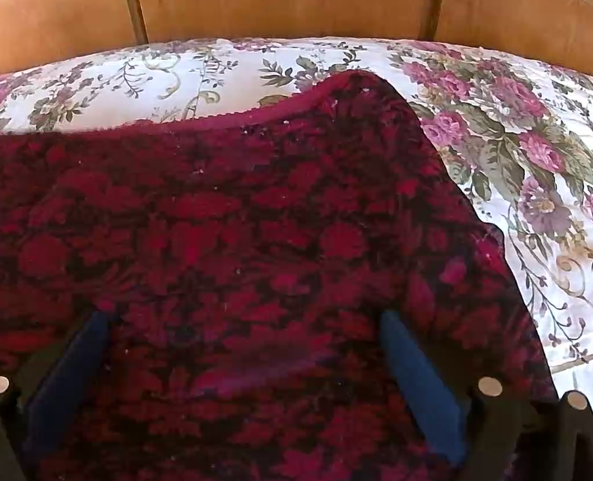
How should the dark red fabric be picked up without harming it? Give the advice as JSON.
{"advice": "Pinch a fold or an edge gently between the fingers and lift slowly, so the soft fabric doesn't snag or stretch."}
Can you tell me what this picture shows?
A dark red and black patterned piece of fabric lies on a white floral cloth in front of a wooden surface, with a gripper's two blue-padded fingers reaching in from the bottom.
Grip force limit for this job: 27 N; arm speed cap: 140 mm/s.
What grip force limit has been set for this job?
27 N
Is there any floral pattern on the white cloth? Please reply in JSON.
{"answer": "yes"}
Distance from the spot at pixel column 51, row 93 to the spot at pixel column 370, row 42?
The direct distance between the spot at pixel column 370, row 42 and the spot at pixel column 51, row 93 works out to 13.8 in.
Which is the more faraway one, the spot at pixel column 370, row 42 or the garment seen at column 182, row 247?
Of the two, the spot at pixel column 370, row 42 and the garment seen at column 182, row 247, the farther is the spot at pixel column 370, row 42.
